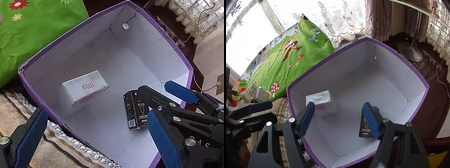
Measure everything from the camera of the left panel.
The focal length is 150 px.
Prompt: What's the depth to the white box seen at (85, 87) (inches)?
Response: Close to 8.7 inches.

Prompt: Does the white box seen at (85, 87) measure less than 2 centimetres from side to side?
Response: No.

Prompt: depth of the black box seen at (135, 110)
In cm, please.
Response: 30.8 centimetres or so.

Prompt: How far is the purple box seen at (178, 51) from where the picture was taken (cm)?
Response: Looks like 33.7 centimetres.

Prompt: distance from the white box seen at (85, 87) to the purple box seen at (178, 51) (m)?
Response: About 0.257 metres apart.

